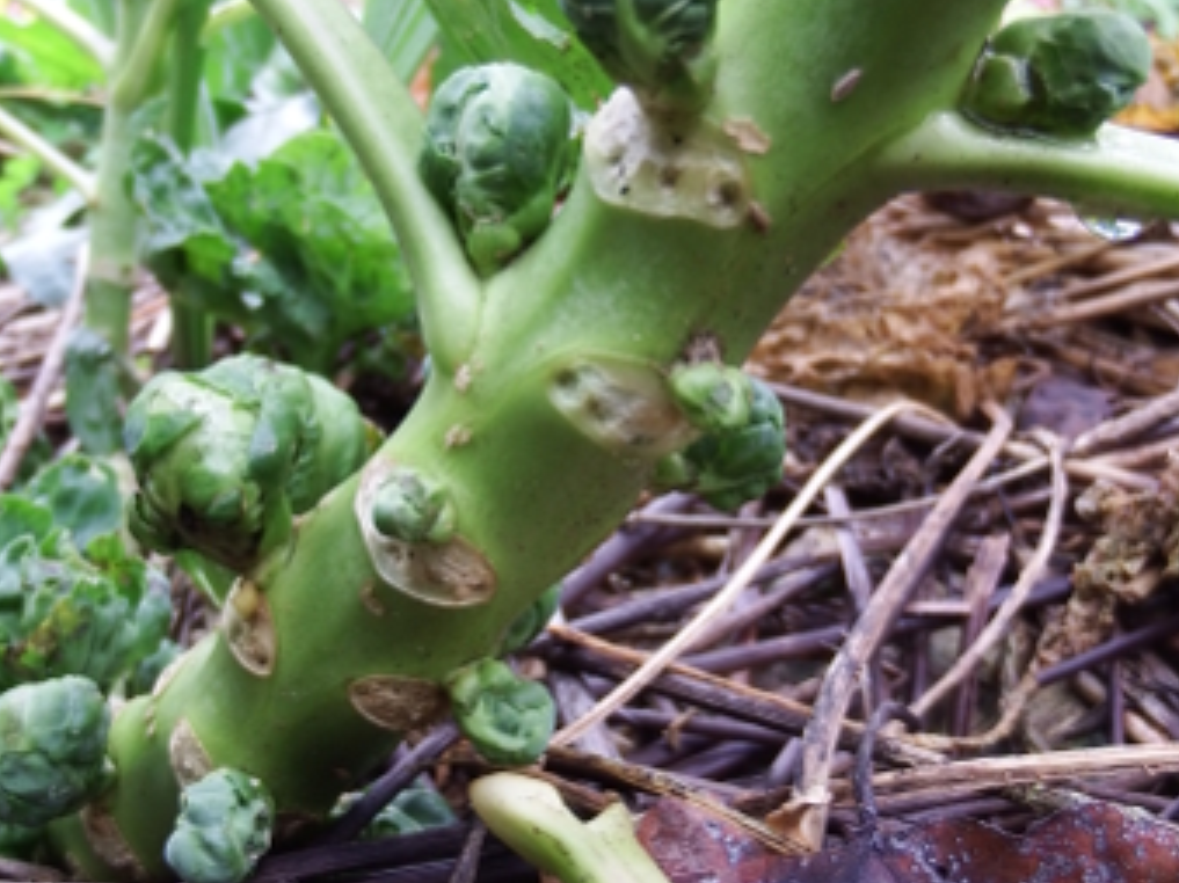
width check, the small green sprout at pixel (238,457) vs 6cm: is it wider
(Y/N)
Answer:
N.
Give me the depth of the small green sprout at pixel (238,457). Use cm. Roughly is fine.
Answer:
Looks like 25cm.
